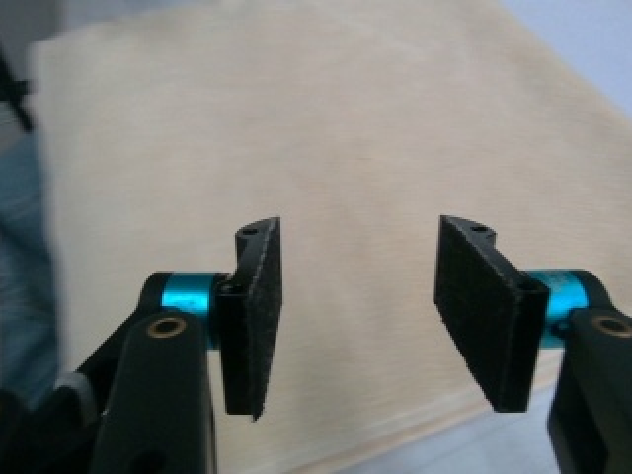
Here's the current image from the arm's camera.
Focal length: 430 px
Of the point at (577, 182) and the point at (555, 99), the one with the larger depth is the point at (555, 99).
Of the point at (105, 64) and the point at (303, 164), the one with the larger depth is the point at (105, 64).
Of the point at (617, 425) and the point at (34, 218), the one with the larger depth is the point at (34, 218).
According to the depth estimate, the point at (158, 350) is 6.2 cm from the camera.
